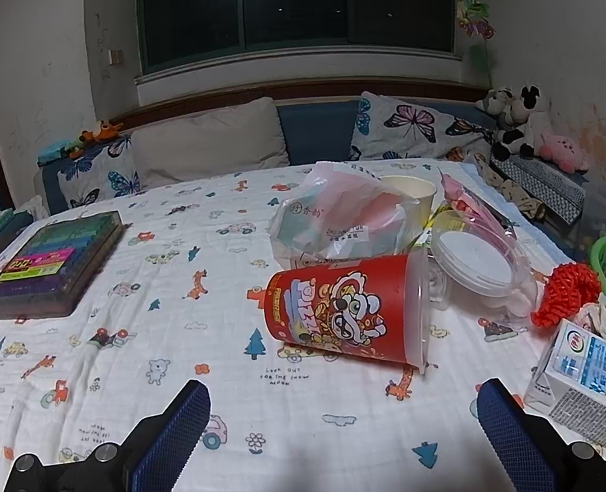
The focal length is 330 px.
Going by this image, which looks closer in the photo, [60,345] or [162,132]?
[60,345]

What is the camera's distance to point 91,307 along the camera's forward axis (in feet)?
1.105

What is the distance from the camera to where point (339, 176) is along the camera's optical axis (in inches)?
9.83

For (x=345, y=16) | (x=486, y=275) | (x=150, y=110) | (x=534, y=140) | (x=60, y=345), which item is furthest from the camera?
(x=345, y=16)

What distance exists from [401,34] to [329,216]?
2162 millimetres

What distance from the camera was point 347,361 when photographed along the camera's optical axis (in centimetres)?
24.1

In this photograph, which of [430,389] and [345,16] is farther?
[345,16]

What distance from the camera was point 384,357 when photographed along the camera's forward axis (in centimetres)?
20.7

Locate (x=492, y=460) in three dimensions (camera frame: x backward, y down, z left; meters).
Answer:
(-0.150, 0.132, -0.116)

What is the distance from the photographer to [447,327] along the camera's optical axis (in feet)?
0.846

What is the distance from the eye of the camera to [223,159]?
1181 mm

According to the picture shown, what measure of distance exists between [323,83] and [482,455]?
1.638m

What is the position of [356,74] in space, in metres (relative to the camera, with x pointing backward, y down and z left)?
(-1.835, -1.065, -0.297)

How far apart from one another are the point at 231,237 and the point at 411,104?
112.1 centimetres

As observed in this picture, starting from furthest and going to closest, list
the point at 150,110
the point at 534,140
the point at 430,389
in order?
the point at 150,110 → the point at 534,140 → the point at 430,389

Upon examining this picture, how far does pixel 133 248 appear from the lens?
1.457 feet

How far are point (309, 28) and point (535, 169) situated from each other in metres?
1.580

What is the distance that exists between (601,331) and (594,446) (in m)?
0.089

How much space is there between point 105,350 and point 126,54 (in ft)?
6.737

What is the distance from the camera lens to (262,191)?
556 millimetres

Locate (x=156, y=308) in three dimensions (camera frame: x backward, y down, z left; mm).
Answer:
(-320, 61, 154)

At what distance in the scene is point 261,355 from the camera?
0.255 metres

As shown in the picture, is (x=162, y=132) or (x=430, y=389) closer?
(x=430, y=389)
